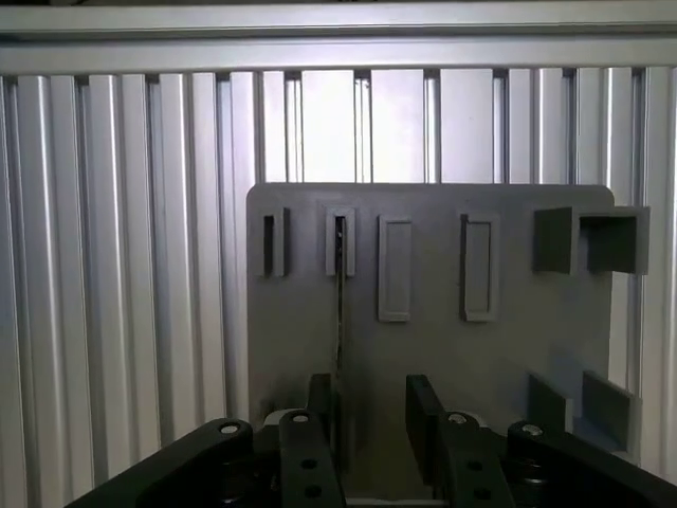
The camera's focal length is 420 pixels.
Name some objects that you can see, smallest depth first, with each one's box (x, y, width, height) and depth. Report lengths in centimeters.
gray plastic board: [248, 184, 366, 314]; 23.3 cm
thin metal strip: [0, 36, 677, 39]; 23.5 cm
thin metal strip: [122, 75, 38, 384]; 23.5 cm
thin metal strip: [191, 73, 35, 348]; 23.6 cm
thin metal strip: [261, 71, 27, 111]; 23.6 cm
thin metal strip: [18, 76, 53, 431]; 23.6 cm
thin metal strip: [301, 70, 54, 112]; 23.6 cm
thin metal strip: [371, 70, 54, 113]; 23.6 cm
thin metal strip: [440, 69, 54, 114]; 23.7 cm
thin metal strip: [87, 75, 48, 402]; 23.7 cm
thin metal strip: [51, 76, 43, 421]; 23.7 cm
thin metal strip: [222, 72, 38, 347]; 23.7 cm
thin metal strip: [507, 69, 28, 114]; 23.8 cm
thin metal strip: [534, 69, 34, 115]; 23.9 cm
thin metal strip: [575, 68, 29, 116]; 23.9 cm
thin metal strip: [601, 68, 32, 319]; 24.0 cm
thin metal strip: [160, 74, 43, 365]; 24.0 cm
thin metal strip: [640, 68, 32, 406]; 24.1 cm

